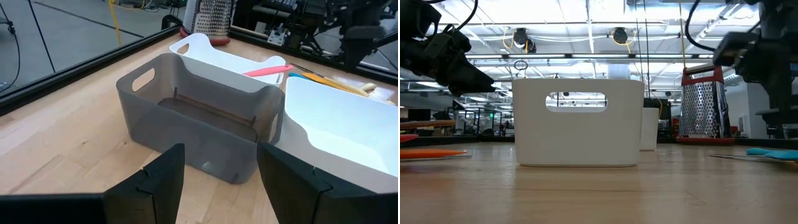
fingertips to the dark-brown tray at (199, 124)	10 centimeters
